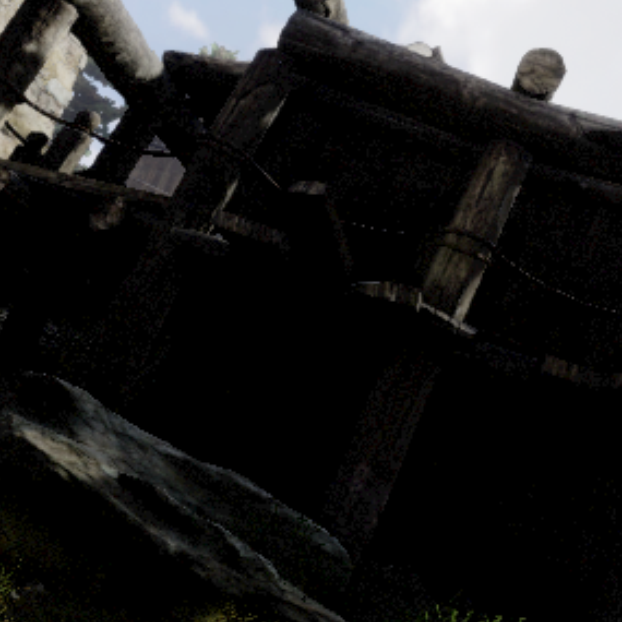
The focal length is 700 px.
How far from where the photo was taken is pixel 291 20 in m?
6.50

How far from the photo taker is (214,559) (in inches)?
162

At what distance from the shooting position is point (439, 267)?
5854mm

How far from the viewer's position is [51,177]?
6432 millimetres

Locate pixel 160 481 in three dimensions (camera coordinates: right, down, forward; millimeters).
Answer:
(-968, 1159, 4787)

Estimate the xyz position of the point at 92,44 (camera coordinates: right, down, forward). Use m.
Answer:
(-2.20, -2.75, 7.96)

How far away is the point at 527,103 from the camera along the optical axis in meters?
6.04

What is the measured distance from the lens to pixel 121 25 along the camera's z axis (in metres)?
7.89

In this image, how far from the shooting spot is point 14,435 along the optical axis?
14.3 feet

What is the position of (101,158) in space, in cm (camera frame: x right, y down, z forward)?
(-250, -185, 929)

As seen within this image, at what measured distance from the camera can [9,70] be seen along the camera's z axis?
6962 millimetres

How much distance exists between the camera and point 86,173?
9.20m
